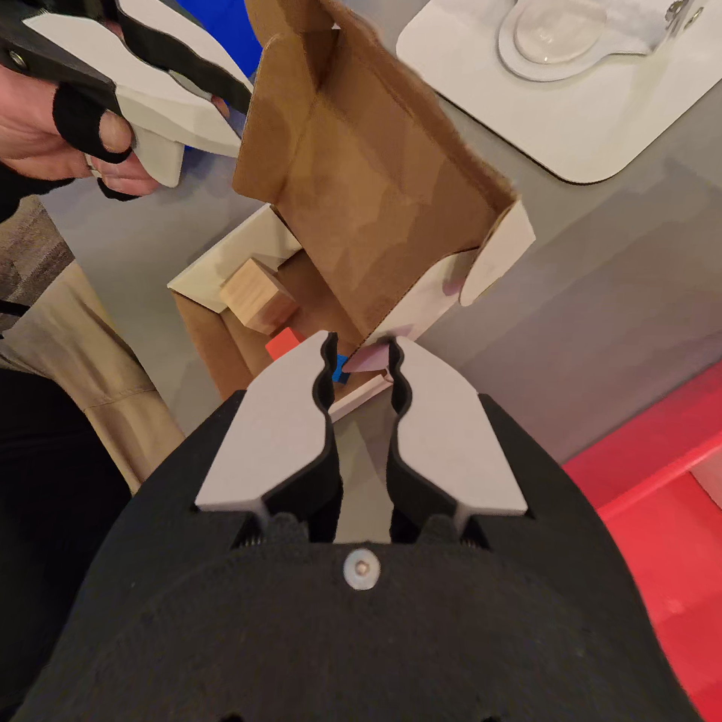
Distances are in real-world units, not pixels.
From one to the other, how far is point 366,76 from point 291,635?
0.649 feet

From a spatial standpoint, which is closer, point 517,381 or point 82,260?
point 517,381

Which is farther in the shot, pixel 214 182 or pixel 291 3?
pixel 214 182

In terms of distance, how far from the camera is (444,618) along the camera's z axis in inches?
1.74

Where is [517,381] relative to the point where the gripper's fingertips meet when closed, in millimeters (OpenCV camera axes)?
(112, 25, 74)

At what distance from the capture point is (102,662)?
0.130 ft

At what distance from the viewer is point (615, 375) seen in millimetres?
204

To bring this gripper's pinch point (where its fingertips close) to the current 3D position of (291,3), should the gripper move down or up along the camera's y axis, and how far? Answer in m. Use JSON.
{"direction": "up", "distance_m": 0.136}

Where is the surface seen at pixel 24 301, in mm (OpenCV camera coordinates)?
(-1525, -270, 1372)

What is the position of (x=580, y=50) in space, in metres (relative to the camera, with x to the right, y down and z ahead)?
(0.164, -0.232, 0.227)

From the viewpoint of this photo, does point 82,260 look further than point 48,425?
Yes

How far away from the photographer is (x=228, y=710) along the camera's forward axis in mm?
36

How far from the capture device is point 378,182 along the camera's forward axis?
156mm

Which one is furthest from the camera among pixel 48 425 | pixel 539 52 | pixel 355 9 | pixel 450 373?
pixel 355 9

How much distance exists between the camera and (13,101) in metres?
0.153

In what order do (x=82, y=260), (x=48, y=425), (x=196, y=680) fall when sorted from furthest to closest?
(x=82, y=260), (x=48, y=425), (x=196, y=680)

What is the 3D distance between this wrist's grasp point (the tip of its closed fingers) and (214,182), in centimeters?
27.9

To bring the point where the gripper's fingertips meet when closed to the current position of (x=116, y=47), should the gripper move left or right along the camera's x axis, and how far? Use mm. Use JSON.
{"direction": "left", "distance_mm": 116}

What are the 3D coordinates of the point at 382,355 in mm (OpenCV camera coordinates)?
(11, -3, 150)

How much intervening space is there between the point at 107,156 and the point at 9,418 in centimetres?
22.4

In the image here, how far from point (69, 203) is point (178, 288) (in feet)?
0.851

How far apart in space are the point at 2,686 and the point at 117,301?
0.290 m

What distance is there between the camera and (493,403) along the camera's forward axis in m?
0.089

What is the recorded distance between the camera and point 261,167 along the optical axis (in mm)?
174

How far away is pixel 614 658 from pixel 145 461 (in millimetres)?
356

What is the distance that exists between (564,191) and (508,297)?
0.294ft

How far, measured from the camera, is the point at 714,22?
0.213 m
